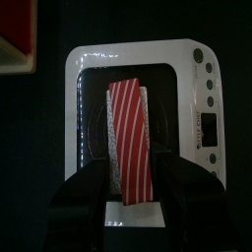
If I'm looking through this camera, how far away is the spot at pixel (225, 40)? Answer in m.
around 0.165 meters
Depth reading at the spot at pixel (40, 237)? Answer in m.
around 0.170 meters
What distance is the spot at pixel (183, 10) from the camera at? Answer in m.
around 0.169 meters
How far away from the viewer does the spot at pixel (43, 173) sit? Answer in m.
around 0.174 meters
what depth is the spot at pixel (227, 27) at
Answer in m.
around 0.165 meters
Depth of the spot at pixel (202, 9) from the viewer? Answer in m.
around 0.168 meters
